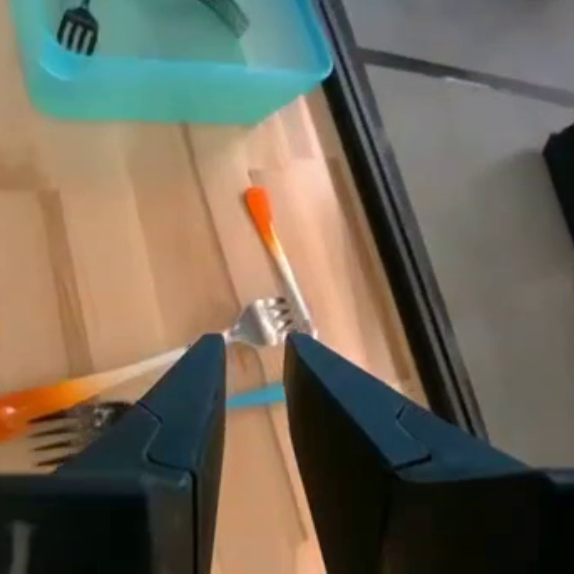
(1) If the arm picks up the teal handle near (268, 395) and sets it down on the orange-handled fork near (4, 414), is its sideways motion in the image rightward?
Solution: No.
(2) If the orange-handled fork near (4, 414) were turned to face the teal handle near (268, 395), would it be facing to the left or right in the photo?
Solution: Right.
